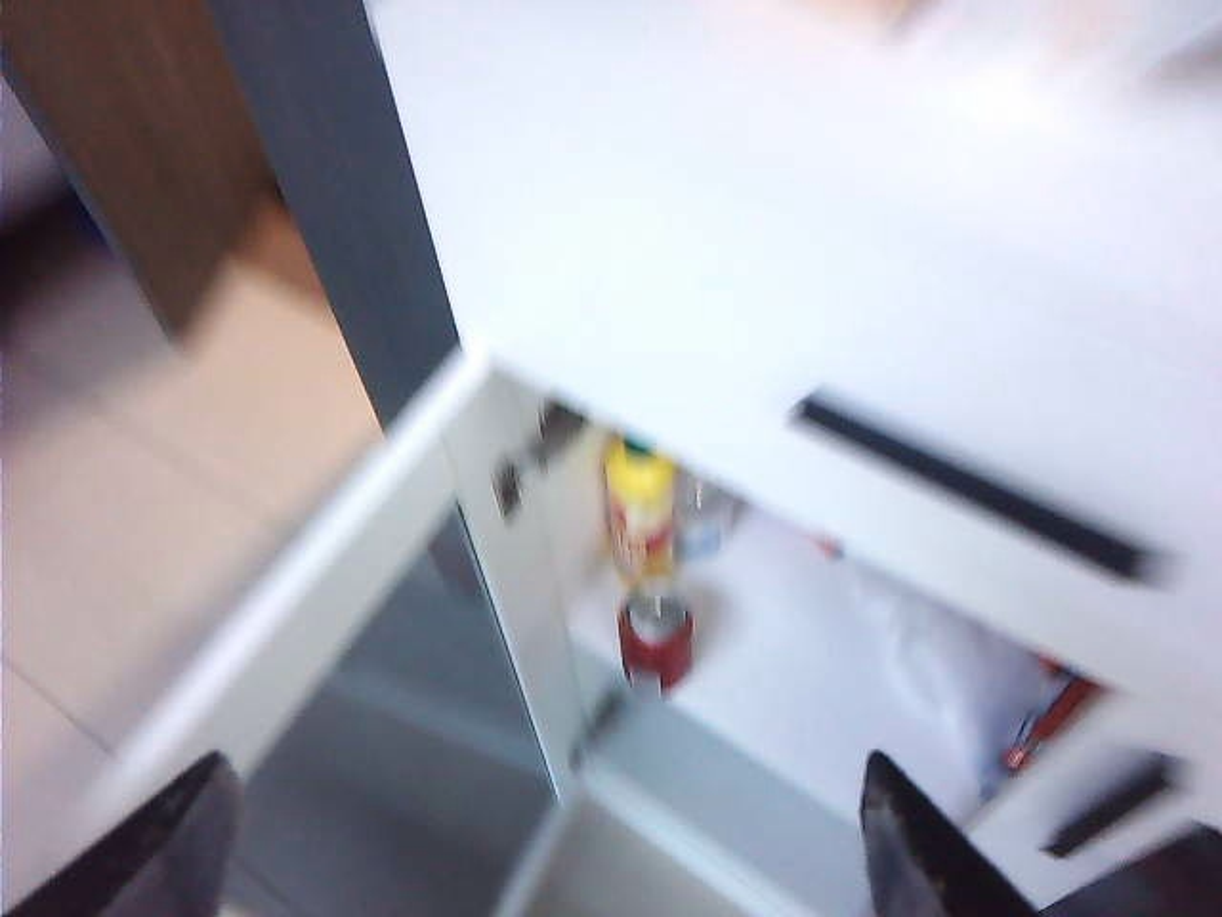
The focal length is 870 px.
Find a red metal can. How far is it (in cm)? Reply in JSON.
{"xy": [655, 619], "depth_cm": 82.2}
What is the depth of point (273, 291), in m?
1.988
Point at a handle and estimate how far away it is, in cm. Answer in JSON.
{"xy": [1051, 524], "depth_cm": 33.1}
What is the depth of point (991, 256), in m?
0.284
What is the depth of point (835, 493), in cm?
39.0
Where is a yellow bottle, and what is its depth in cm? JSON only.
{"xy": [625, 507], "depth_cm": 75.7}
